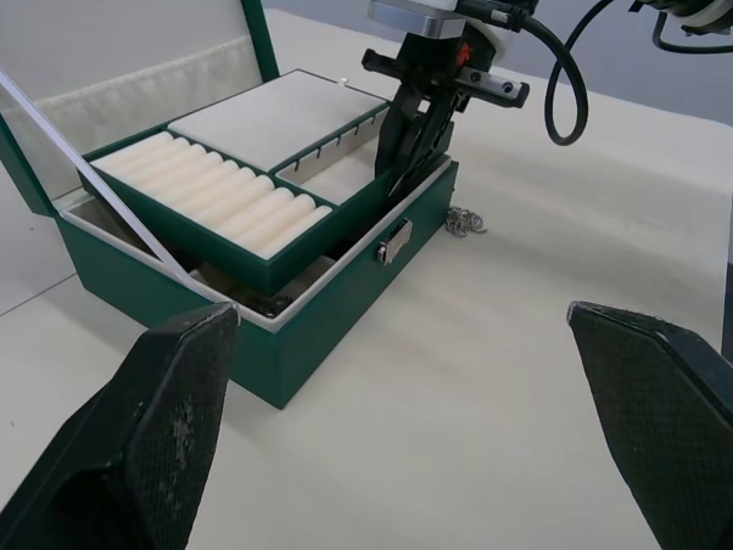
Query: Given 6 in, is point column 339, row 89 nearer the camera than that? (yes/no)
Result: no
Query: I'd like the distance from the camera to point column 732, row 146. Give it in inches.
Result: About 21.6 in from the camera.
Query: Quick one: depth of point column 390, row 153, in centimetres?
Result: Depth: 30.0 cm.
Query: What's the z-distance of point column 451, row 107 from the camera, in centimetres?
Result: Point column 451, row 107 sits about 29.0 cm away.
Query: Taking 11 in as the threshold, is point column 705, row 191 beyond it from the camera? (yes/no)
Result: yes
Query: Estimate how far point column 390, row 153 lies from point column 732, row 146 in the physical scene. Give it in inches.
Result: approx 19.2 in
